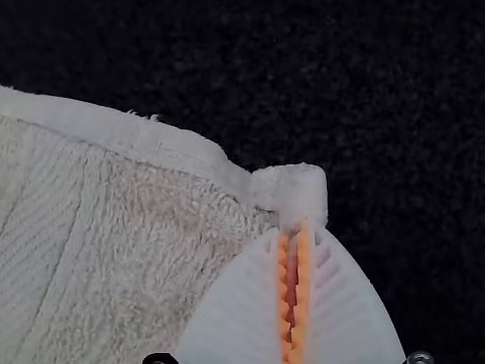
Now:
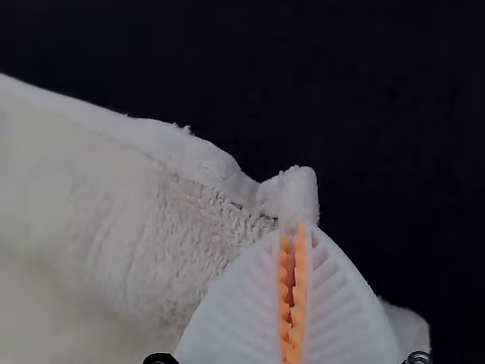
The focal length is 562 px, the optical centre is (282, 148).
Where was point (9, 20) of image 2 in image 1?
out of view
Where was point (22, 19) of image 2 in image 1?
out of view
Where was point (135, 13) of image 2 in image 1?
out of view
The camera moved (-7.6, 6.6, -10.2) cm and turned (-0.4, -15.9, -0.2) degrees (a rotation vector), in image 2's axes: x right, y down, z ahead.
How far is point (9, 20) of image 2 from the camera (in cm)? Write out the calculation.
In image 1: out of view, so can't triangulate
Depth by eye: about 37.6 cm
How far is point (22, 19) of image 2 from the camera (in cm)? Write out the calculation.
In image 1: out of view, so can't triangulate
Depth by eye: about 36.8 cm
